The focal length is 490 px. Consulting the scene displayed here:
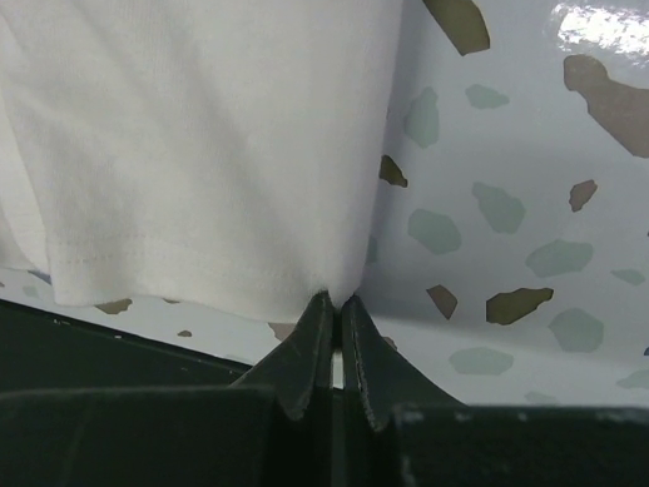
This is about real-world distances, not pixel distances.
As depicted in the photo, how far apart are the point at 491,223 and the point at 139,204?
0.095 m

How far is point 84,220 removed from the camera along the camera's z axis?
14.1 cm

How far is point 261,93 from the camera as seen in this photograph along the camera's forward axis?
111 millimetres

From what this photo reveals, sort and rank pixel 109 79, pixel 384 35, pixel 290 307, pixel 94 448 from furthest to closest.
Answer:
pixel 290 307
pixel 109 79
pixel 384 35
pixel 94 448

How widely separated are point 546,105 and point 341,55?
43 mm

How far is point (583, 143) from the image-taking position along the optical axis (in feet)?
0.333

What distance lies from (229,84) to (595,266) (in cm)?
9.8

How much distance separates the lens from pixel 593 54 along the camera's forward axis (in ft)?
0.296

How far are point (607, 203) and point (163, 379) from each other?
172mm

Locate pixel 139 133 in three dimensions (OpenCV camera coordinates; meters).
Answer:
(-0.046, -0.027, 0.124)

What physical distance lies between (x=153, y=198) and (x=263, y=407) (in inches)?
4.43

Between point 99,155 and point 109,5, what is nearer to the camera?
point 109,5

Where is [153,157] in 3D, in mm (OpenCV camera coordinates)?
(-44, -22, 127)

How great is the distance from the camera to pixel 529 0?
8.7 cm

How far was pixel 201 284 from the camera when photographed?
152 mm

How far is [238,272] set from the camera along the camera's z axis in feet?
0.477

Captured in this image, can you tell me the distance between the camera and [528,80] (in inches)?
3.80

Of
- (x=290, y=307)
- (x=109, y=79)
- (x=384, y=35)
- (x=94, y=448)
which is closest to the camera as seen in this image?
(x=94, y=448)

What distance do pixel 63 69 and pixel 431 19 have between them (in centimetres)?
8.5

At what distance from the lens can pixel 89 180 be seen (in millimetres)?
135

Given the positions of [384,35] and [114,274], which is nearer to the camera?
[384,35]

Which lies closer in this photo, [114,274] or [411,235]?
[411,235]

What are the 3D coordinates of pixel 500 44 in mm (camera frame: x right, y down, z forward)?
(34, -38, 93)
